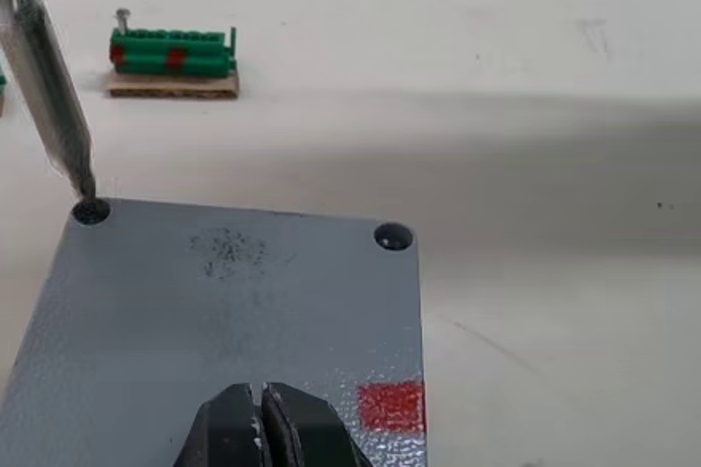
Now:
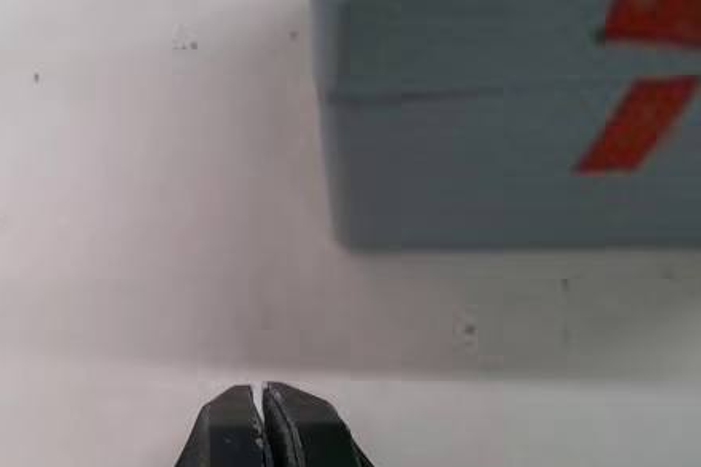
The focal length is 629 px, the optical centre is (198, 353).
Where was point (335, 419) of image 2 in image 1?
on the gripper
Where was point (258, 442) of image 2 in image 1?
on the gripper
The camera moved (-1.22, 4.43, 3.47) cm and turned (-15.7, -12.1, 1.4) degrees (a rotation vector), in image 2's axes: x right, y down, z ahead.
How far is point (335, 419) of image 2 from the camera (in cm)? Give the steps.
Match in image 1: it moves with the camera, so can't triangulate
Depth by eye ≈ 8.3 cm
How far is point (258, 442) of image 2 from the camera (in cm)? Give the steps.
Match in image 1: it moves with the camera, so can't triangulate
Depth by eye ≈ 7.8 cm
